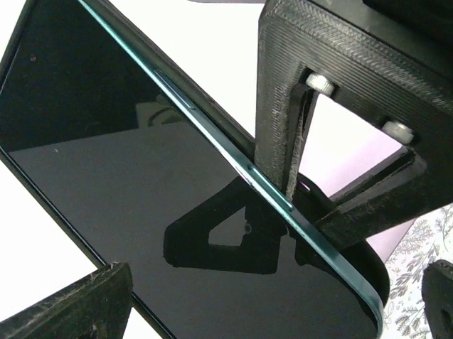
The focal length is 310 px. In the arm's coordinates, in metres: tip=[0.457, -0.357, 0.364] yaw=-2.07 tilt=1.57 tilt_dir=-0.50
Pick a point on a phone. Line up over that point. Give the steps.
Phone: pixel (121, 146)
Spot straight below the gripper: (276, 278)
Error right in the picture ≈ -0.014 m
Error up in the picture ≈ 0.022 m
Picture right, in the arm's axes = (cos(yaw), sin(yaw)) = (cos(-2.07), sin(-2.07)) = (-0.479, -0.878)
Picture up, in the arm's axes = (-sin(yaw), cos(yaw)) = (0.878, -0.479)
Move = error right × picture right + error up × picture up = -0.014 × (-0.479, -0.878) + 0.022 × (0.878, -0.479) = (0.026, 0.002) m
Goal = tip + move = (0.457, -0.357) + (0.026, 0.002) = (0.483, -0.355) m
Length of the move = √(0.026² + 0.002²) = 0.026 m
Lined up before moving (within 0.02 m)? 0.026 ≥ 0.02, so no
